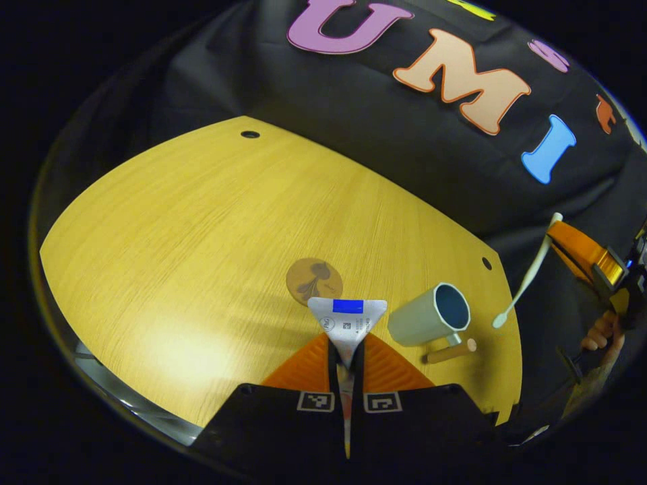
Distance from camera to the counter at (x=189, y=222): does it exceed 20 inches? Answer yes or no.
No
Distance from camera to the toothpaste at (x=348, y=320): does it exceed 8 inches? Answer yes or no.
No
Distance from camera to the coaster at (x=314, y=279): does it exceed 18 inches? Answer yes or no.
No
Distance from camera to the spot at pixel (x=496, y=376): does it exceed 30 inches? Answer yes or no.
No
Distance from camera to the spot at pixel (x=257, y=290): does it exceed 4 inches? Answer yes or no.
Yes
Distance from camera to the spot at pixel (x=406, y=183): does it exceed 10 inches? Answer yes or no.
Yes
